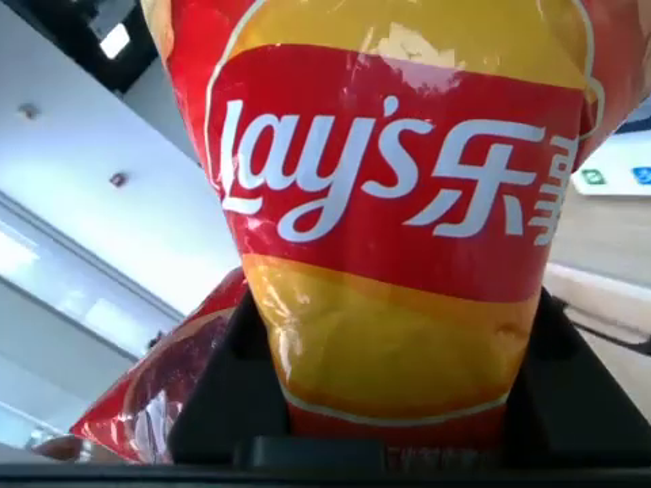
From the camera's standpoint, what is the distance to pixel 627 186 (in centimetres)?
33.5

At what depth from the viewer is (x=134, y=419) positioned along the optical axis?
114 millimetres

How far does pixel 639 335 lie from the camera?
0.341 metres

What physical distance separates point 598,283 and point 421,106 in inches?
13.12

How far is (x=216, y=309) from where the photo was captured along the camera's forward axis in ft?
0.401

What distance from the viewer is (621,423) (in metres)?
0.067

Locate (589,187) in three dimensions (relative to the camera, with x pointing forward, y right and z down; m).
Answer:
(0.367, 0.225, -0.048)

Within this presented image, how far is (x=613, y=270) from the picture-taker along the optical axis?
31.9 cm

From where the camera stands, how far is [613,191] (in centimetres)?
34.9

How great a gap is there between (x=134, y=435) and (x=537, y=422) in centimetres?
9.4

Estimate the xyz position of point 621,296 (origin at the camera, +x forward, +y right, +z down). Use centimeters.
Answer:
(30.8, 21.4, 3.8)

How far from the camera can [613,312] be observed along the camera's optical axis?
34.2 centimetres

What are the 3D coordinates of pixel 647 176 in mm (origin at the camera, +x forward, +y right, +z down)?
(316, 240, -50)

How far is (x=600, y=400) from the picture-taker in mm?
71
